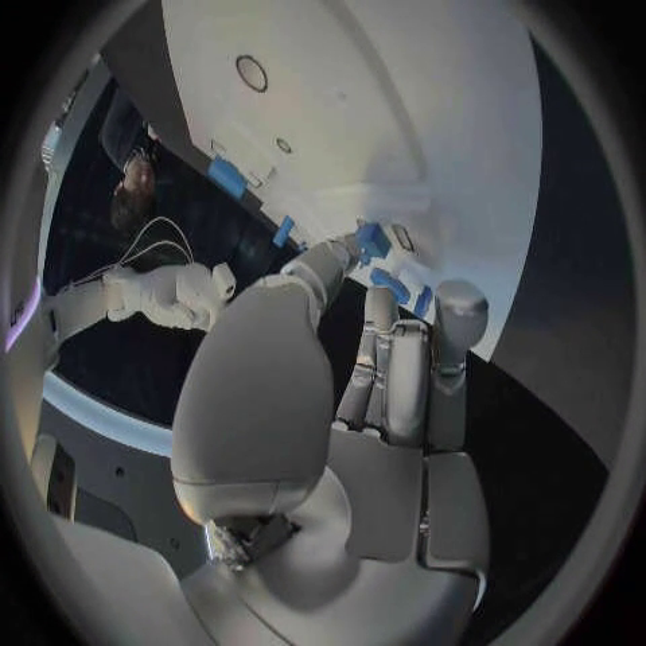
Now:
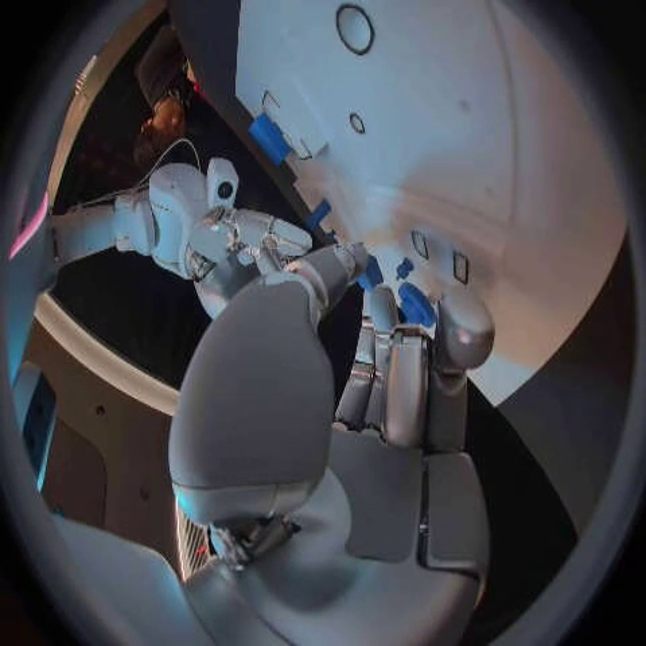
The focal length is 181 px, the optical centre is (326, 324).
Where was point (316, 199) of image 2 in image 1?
[281, 216]
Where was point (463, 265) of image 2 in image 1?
[404, 234]
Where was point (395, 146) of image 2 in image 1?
[316, 154]
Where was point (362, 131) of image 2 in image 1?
[290, 150]
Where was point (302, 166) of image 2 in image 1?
[261, 192]
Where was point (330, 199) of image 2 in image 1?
[291, 213]
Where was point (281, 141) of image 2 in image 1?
[238, 176]
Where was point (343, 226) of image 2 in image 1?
[309, 233]
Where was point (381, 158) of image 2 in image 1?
[312, 167]
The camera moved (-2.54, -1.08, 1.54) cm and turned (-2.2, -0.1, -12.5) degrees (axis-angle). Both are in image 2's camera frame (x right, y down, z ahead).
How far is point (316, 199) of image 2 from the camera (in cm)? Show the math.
Same point in image 1: (281, 216)
Lens distortion: too large to triangulate
Estimated depth ≈ 26.5 cm
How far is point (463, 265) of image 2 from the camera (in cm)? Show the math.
Same point in image 1: (404, 234)
Lens distortion: too large to triangulate
Estimated depth ≈ 9.7 cm
